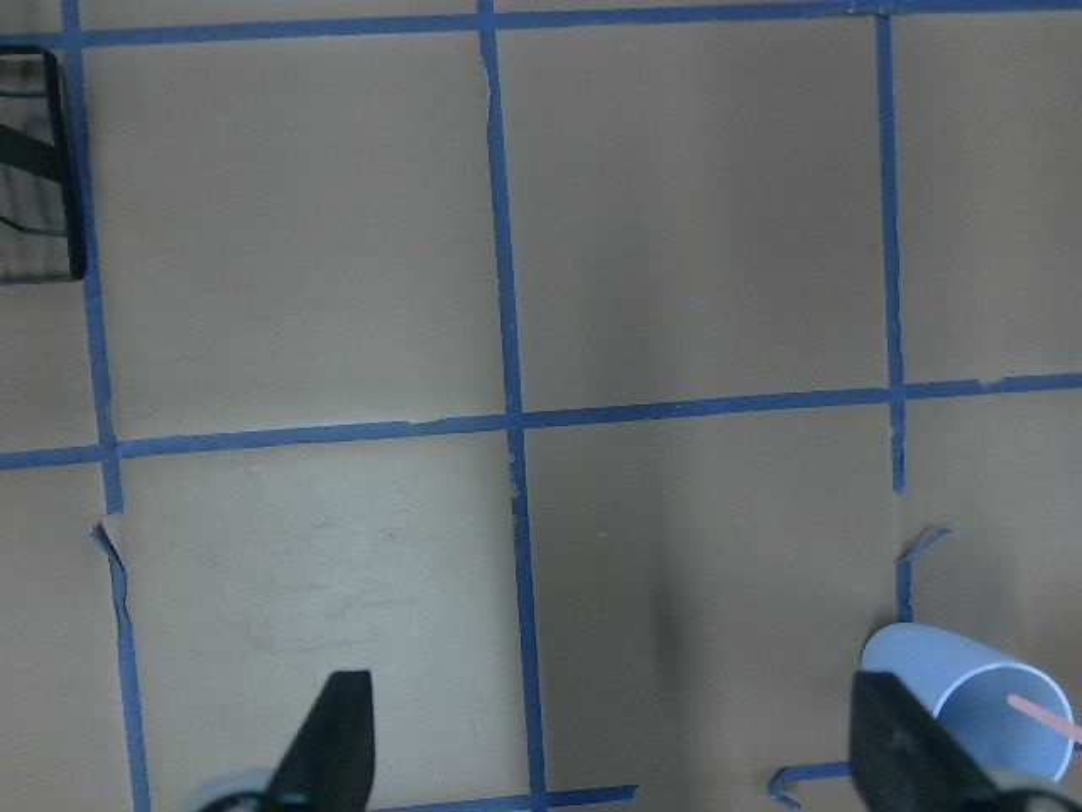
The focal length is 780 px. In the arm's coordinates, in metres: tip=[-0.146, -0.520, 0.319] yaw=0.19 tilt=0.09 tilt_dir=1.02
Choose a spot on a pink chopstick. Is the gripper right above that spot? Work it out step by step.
Pink chopstick: at (1035, 711)
Going straight down, the gripper lands at: (534, 481)
Error right in the image ≈ 0.261 m
Error up in the image ≈ -0.117 m
Image right, in the arm's axes = (cos(yaw), sin(yaw)) = (cos(0.19), sin(0.19)) = (0.982, 0.189)
Image up, in the arm's axes = (-sin(yaw), cos(yaw)) = (-0.189, 0.982)
Move = error right × image right + error up × image up = 0.261 × (0.982, 0.189) + (-0.117) × (-0.189, 0.982) = (0.278, -0.066) m
Goal = tip + move = (-0.146, -0.520) + (0.278, -0.066) = (0.132, -0.586) m
Length of the move = √(0.278² + (-0.066)²) = 0.286 m
Lined up (within 0.02 m)? 0.286 ≥ 0.02, so no
